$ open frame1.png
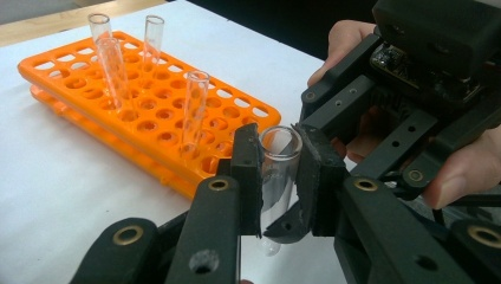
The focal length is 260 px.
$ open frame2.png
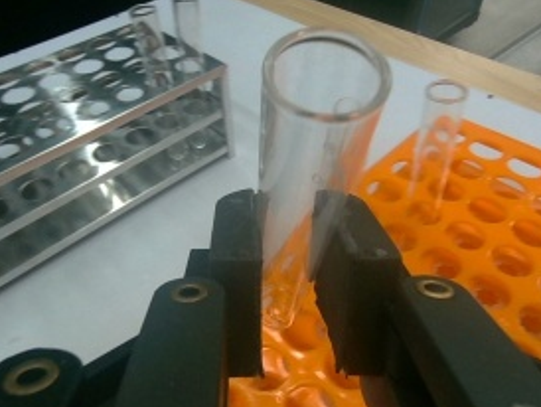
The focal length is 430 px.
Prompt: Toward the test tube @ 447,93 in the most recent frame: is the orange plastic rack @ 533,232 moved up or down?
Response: up

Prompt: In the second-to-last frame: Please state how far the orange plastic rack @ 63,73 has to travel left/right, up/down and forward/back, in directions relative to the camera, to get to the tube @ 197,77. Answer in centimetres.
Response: right: 15.1 centimeters, down: 2.4 centimeters and back: 7.9 centimeters

